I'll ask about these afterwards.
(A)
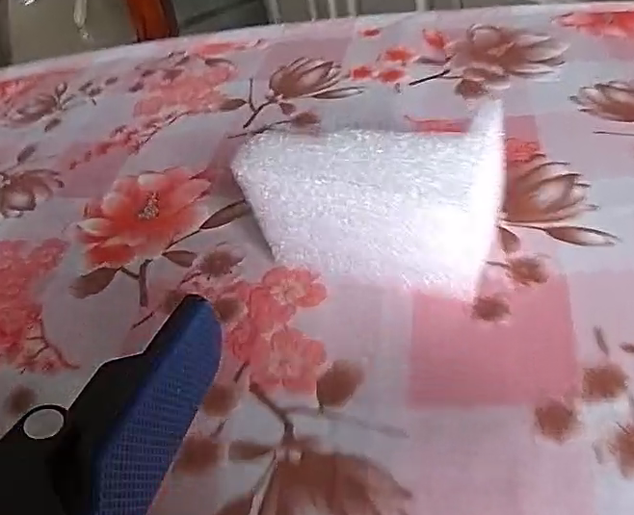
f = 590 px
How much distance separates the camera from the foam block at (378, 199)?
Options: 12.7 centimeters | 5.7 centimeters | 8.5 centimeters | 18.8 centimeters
18.8 centimeters
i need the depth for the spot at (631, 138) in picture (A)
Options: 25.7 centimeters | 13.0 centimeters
25.7 centimeters
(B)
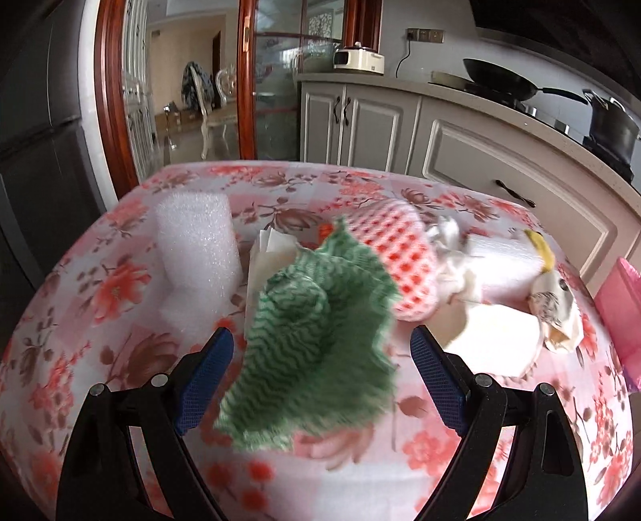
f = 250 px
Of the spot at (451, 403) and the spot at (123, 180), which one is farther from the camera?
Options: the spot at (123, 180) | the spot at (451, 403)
the spot at (123, 180)
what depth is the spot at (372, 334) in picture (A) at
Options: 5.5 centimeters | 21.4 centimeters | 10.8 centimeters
21.4 centimeters
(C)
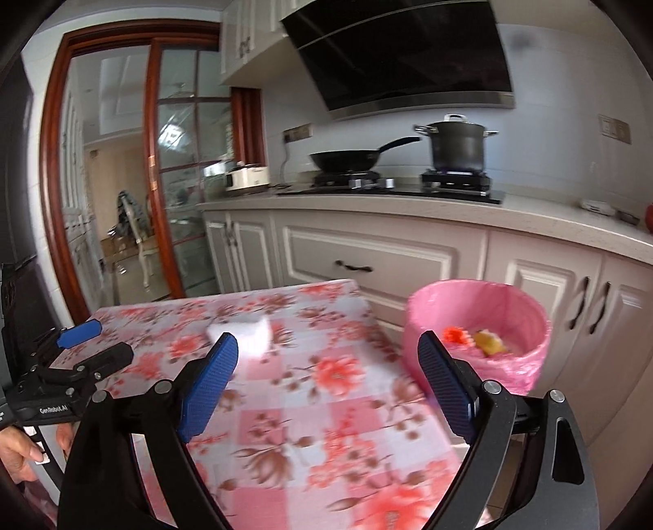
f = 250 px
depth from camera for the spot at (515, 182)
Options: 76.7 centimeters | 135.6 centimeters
76.7 centimeters
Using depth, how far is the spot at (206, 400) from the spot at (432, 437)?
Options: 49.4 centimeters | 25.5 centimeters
25.5 centimeters
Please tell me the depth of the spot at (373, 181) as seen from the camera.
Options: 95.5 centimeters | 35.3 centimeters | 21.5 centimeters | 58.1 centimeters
95.5 centimeters
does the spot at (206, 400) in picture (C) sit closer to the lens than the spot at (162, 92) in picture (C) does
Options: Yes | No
Yes
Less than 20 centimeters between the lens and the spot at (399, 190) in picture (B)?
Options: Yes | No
No
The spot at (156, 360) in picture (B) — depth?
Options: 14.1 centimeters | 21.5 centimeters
14.1 centimeters
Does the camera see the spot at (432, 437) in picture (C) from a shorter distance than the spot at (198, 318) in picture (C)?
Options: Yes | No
Yes
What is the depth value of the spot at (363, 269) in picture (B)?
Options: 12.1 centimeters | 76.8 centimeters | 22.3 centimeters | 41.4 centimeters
12.1 centimeters
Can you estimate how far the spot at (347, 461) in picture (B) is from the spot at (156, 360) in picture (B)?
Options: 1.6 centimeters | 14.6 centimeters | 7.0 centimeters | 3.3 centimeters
14.6 centimeters
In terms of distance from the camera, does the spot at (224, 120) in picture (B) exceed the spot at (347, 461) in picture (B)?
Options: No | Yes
Yes
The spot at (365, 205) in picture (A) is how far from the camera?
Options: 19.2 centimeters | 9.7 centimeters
19.2 centimeters
